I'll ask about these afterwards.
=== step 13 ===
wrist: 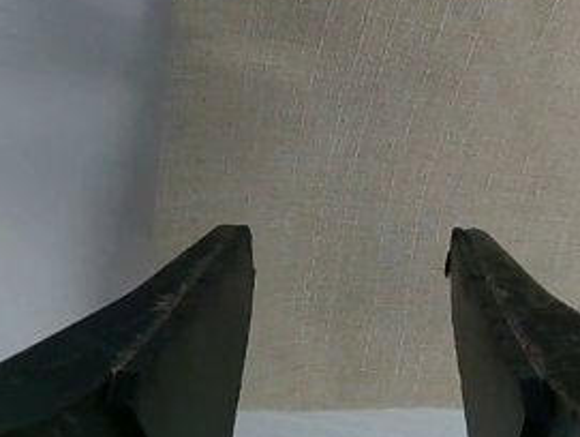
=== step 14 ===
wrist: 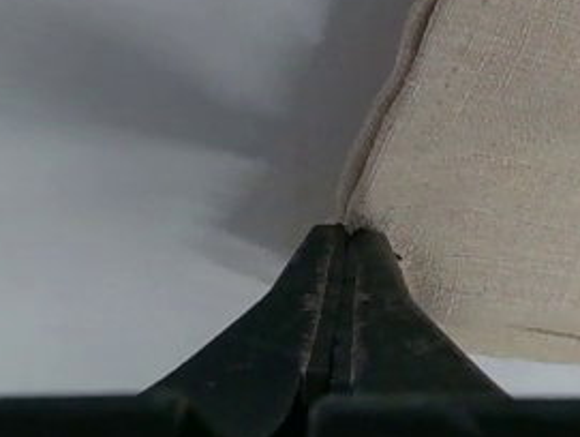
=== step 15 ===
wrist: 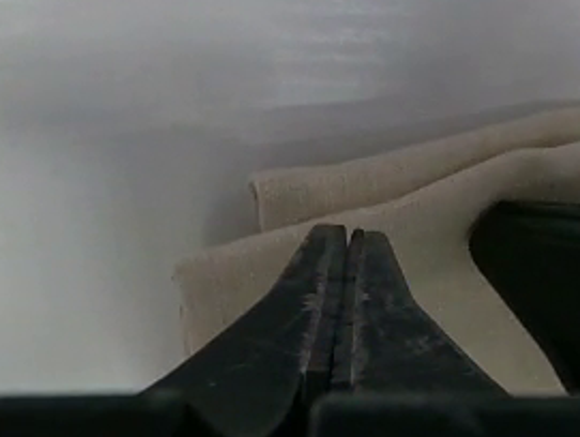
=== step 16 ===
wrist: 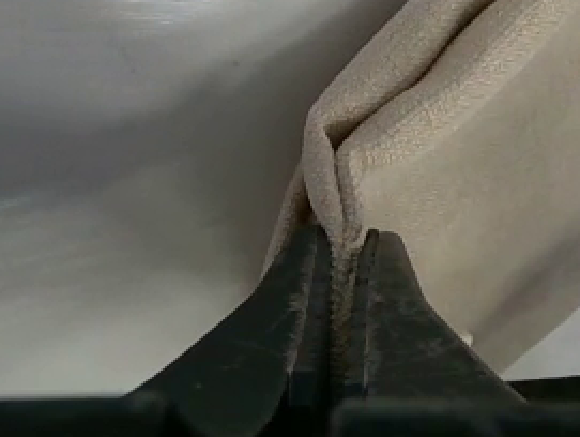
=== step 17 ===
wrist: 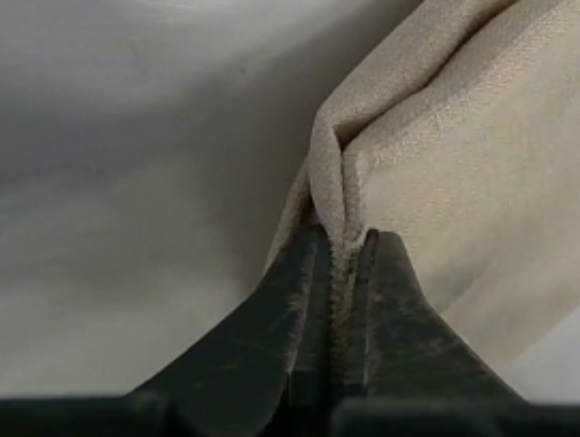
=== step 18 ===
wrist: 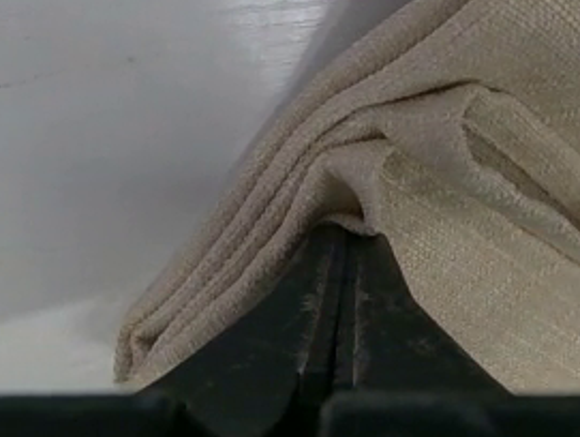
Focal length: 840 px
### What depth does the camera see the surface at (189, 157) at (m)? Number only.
0.140

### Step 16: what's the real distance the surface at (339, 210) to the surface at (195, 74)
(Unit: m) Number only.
0.037

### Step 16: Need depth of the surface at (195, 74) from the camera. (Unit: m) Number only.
0.148

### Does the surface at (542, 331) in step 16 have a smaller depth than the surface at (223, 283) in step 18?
no

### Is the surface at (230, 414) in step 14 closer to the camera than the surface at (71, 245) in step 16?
yes

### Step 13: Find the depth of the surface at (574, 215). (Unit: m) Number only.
0.215

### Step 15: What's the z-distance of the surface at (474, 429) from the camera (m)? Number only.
0.034

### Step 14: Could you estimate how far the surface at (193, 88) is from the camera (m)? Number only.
0.149

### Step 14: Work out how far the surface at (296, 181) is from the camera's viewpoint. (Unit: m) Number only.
0.164

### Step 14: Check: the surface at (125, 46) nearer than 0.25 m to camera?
yes

